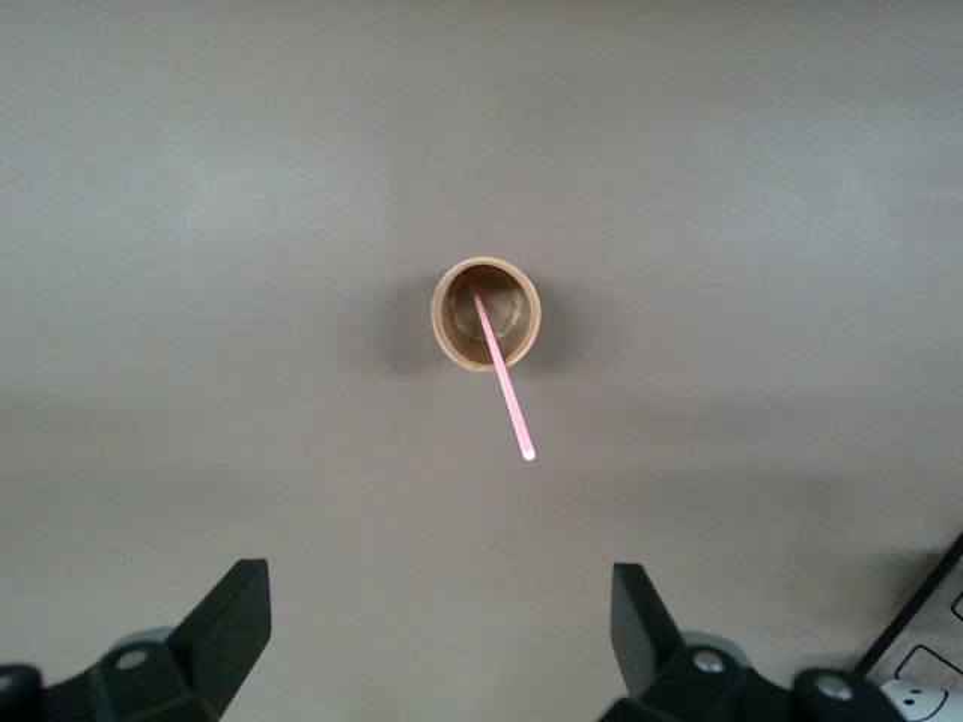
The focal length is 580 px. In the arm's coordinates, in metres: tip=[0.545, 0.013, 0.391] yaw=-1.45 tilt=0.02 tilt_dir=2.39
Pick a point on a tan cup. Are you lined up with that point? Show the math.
Tan cup: pixel (509, 297)
Where the gripper would land: (476, 373)
Gap right in the image ≈ 0.031 m
Gap up in the image ≈ 0.072 m
Image right, in the arm's axes = (cos(yaw), sin(yaw)) = (cos(-1.45), sin(-1.45)) = (0.121, -0.993)
Image up, in the arm's axes = (-sin(yaw), cos(yaw)) = (0.993, 0.121)
Move = gap right × image right + gap up × image up = 0.031 × (0.121, -0.993) + 0.072 × (0.993, 0.121) = (0.075, -0.022) m
Target = tip + move = (0.545, 0.013) + (0.075, -0.022) = (0.620, -0.009) m
Length of the move = √(0.075² + (-0.022)²) = 0.078 m
Lined up (within 0.02 m)? 0.078 ≥ 0.02, so no
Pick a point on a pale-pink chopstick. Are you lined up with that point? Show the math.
Pale-pink chopstick: pixel (522, 436)
Where the gripper would land: (476, 373)
Gap right in the image ≈ 0.033 m
Gap up in the image ≈ -0.013 m
Image right, in the arm's axes = (cos(yaw), sin(yaw)) = (cos(-1.45), sin(-1.45)) = (0.121, -0.993)
Image up, in the arm's axes = (-sin(yaw), cos(yaw)) = (0.993, 0.121)
Move = gap right × image right + gap up × image up = 0.033 × (0.121, -0.993) + (-0.013) × (0.993, 0.121) = (-0.009, -0.034) m
Target = tip + move = (0.545, 0.013) + (-0.009, -0.034) = (0.536, -0.021) m
Length of the move = √((-0.009)² + (-0.034)²) = 0.035 m
Lined up (within 0.02 m)? 0.035 ≥ 0.02, so no
